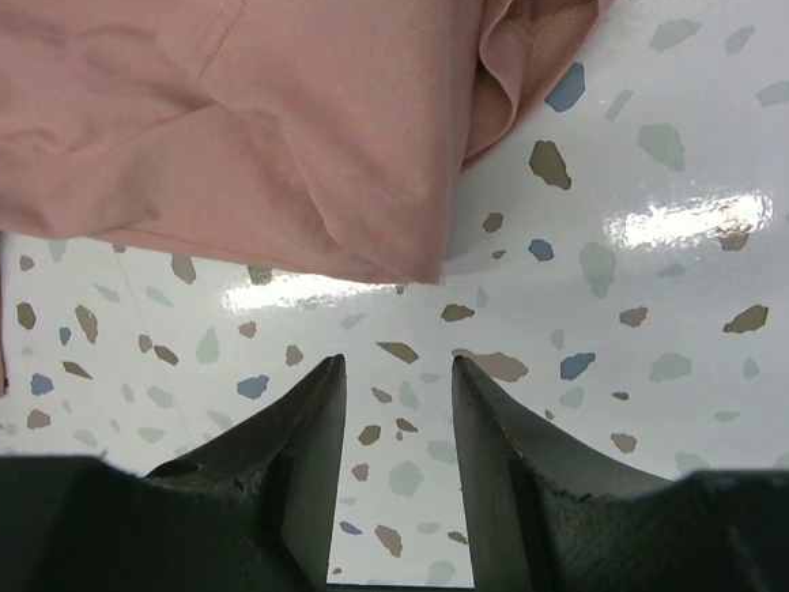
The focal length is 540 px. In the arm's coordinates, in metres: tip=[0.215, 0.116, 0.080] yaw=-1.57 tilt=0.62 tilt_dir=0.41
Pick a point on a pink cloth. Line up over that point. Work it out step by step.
Pink cloth: at (79, 82)
Where the gripper would land: (449, 295)
Offset right in the image ≈ -0.159 m
Offset up in the image ≈ 0.083 m
Image right, in the arm's axes = (cos(yaw), sin(yaw)) = (cos(-1.57), sin(-1.57)) = (0.001, -1.000)
Image up, in the arm's axes = (-sin(yaw), cos(yaw)) = (1.000, 0.001)
Move = offset right · image right + offset up · image up = -0.159 · (0.001, -1.000) + 0.083 · (1.000, 0.001) = (0.083, 0.159) m
Goal = tip + move = (0.215, 0.116) + (0.083, 0.159) = (0.298, 0.275) m
Distance to move = √(0.083² + 0.159²) = 0.179 m
Lined up already (within 0.02 m)? 0.179 ≥ 0.02, so no
